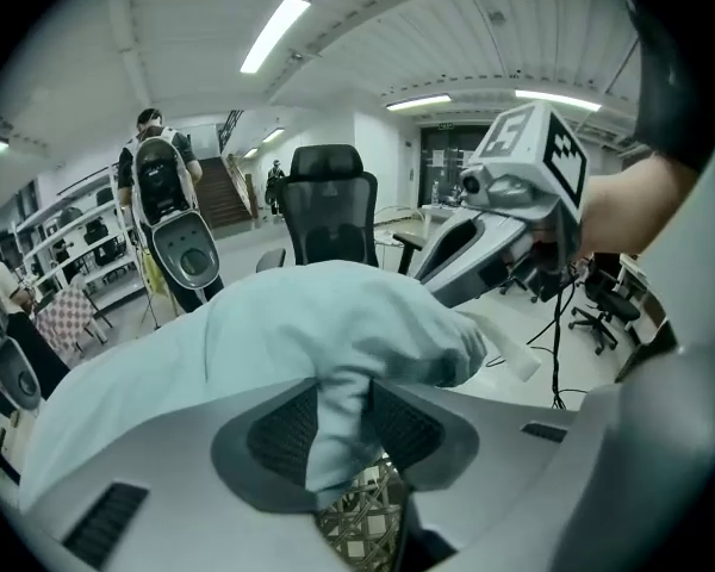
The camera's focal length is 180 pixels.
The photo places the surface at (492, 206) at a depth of 0.122 metres.
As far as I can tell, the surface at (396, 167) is 3.842 metres from the camera.
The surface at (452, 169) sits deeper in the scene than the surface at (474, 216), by 3.868 metres.
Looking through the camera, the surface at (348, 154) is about 0.773 metres away.
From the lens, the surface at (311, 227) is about 0.863 metres away.
